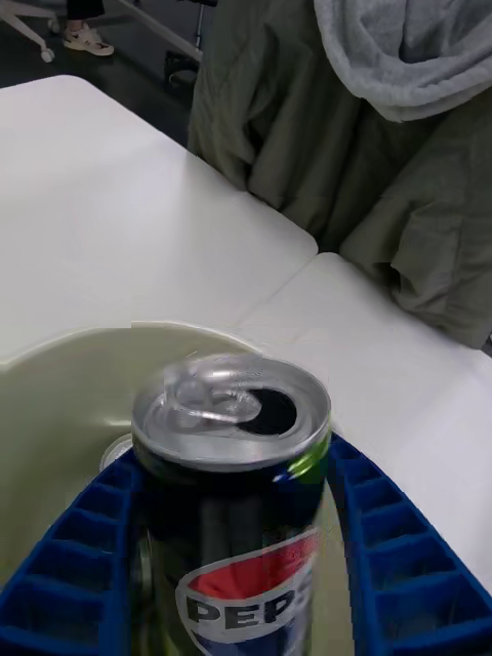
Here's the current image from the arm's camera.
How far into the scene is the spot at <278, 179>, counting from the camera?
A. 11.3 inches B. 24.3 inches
B. 24.3 inches
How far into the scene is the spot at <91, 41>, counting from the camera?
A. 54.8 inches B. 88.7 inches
B. 88.7 inches
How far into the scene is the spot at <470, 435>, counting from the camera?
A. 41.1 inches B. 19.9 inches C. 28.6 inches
B. 19.9 inches
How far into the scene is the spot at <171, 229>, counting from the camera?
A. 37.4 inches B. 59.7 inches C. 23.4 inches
C. 23.4 inches
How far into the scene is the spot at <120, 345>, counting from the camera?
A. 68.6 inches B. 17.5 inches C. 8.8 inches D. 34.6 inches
C. 8.8 inches
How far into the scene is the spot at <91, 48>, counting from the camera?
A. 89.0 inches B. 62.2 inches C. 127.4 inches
A. 89.0 inches
